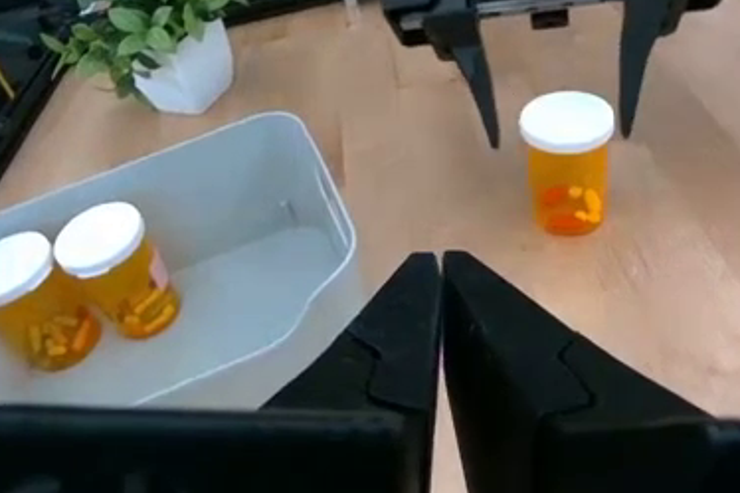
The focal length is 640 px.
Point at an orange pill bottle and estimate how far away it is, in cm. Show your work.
Location: (566, 117)
Edges: (565, 92), (565, 234)
Span in the image = 234 - 92 = 142 px
True span ≈ 7.5 cm
Distance = focal length × true span / span in the image = 640 × 7.5 / 142 = 33.8 cm
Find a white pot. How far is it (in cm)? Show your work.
Location: (188, 82)
Edges: (154, 103), (229, 50)
Span in the image = √((229 - 154)² + (103 - 50)²) = 92 px
True span ≈ 7.5 cm
Distance = focal length × true span / span in the image = 640 × 7.5 / 92 = 52.2 cm
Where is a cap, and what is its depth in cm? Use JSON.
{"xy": [8, 270], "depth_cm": 32.0}
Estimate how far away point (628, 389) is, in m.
0.06
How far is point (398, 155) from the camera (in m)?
0.43
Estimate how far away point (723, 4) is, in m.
0.49
